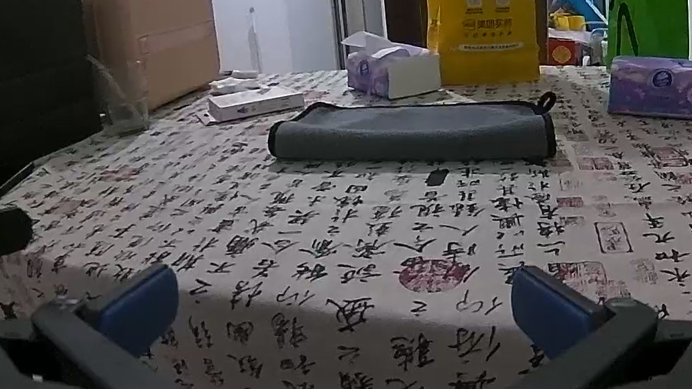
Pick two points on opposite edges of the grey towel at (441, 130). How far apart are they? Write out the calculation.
Real size ≈ 28.3 cm
Endpoints: (269, 138), (553, 126)
Apparent size = sqrt((553 - 269)^2 + (138 - 126)^2) = 284 px
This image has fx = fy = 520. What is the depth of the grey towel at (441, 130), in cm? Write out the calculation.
Distance = focal length * real size / apparent size = 520 * 28.3 / 284 = 51.8 cm
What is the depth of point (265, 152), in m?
0.570
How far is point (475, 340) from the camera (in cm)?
25.0
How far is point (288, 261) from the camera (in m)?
0.335
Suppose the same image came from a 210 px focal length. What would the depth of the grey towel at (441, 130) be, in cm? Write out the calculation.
Distance = focal length * real size / apparent size = 210 * 28.3 / 284 = 20.9 cm
